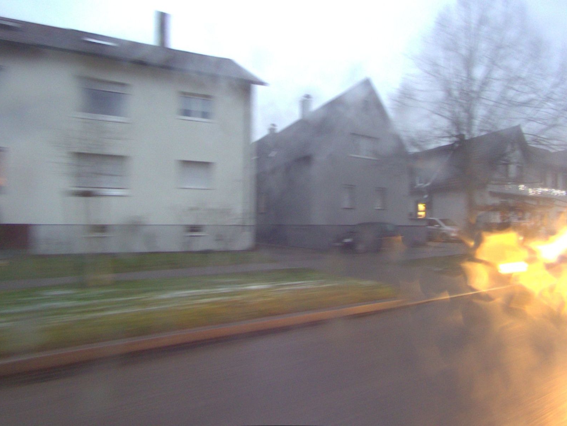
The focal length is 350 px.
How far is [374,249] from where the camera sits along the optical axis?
1678 cm

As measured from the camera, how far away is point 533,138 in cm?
1293

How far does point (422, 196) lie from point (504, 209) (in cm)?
780

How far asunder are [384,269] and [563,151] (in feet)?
24.6

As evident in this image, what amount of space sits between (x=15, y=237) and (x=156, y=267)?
602 cm

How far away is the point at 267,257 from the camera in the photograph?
1274cm

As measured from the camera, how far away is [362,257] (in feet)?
43.5

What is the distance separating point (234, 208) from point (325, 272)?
7.17m

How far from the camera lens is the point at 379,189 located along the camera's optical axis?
804 inches

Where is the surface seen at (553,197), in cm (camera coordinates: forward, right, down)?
(3215, 2483, -131)

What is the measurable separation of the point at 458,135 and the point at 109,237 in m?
13.8

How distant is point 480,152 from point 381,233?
5404 millimetres

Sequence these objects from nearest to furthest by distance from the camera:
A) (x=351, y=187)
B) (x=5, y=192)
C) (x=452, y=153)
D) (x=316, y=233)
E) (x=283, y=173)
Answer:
(x=5, y=192), (x=452, y=153), (x=316, y=233), (x=351, y=187), (x=283, y=173)

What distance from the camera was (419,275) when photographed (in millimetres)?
9487

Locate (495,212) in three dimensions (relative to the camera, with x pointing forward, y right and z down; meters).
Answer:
(26.72, 16.23, 0.00)

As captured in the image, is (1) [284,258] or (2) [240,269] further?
(1) [284,258]

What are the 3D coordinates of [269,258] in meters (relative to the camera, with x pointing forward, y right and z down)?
(12.56, -0.51, 1.58)

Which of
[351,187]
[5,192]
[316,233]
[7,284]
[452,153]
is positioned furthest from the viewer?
[351,187]

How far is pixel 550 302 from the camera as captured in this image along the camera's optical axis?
22.1 feet

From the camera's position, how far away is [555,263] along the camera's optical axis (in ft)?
22.2

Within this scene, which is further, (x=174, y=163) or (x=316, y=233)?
(x=316, y=233)

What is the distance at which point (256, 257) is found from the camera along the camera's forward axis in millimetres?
12761

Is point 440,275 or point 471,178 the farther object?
point 471,178
